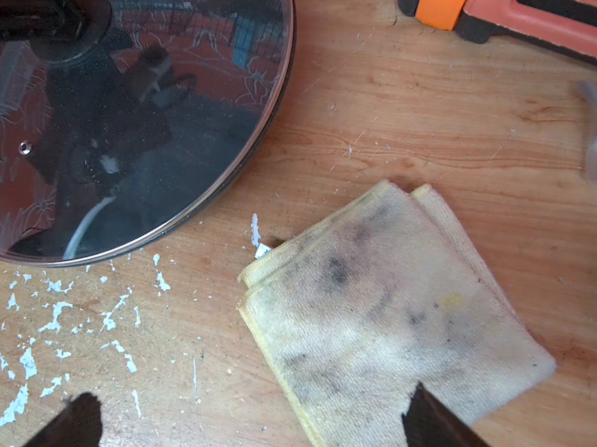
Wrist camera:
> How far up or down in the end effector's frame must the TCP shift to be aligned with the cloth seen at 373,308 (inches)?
down by 3 inches
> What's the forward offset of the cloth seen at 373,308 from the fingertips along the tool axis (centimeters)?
12 centimeters
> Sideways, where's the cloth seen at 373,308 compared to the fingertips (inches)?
right by 3 inches
